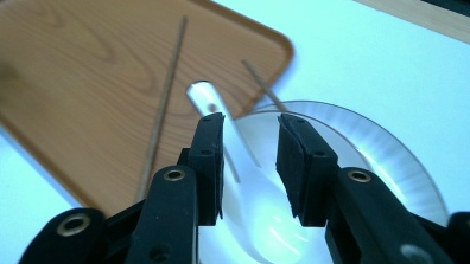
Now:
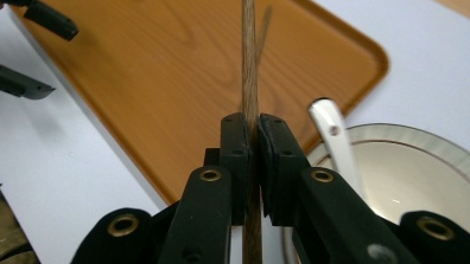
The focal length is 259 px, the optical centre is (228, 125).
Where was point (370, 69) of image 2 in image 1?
[279, 57]
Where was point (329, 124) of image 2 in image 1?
[205, 103]
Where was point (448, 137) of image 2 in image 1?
[352, 106]
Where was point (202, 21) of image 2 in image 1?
[121, 38]
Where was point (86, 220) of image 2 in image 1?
[7, 243]
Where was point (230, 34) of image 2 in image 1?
[148, 46]
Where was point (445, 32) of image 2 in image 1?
[343, 17]
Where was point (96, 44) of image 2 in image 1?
[17, 73]
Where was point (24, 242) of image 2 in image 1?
out of view
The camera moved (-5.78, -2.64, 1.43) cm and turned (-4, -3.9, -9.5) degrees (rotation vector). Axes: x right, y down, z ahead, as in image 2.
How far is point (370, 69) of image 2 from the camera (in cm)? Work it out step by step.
Match in image 1: (279, 57)
Lens distortion: small
Without the rotation = (279, 57) rotated by (4, 3.9, 9.5) degrees = (311, 47)
Parallax in x = 311 − 370 = -59 px
Pixels from centre = 311 − 228 = 83 px
Depth = (focal length × move right − pixels from centre × move ahead) / parallax = (259 × (-5.78) − 83 × 1.43) / (-59) = (-1497.02 − 118.69) / (-59) = -1615.71 / (-59) = 27.4 cm
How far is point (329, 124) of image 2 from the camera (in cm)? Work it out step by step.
Match in image 1: (205, 103)
Lens distortion: small
Without the rotation = (205, 103) rotated by (4, 3.9, 9.5) degrees = (228, 83)
Parallax in x = 228 − 329 = -101 px
Pixels from centre = 228 − 228 = 0 px
Depth = (focal length × move right − pixels from centre × move ahead) / parallax = (259 × (-5.78) − 0 × 1.43) / (-101) = (-1497.02 − 0) / (-101) = -1497.02 / (-101) = 14.8 cm
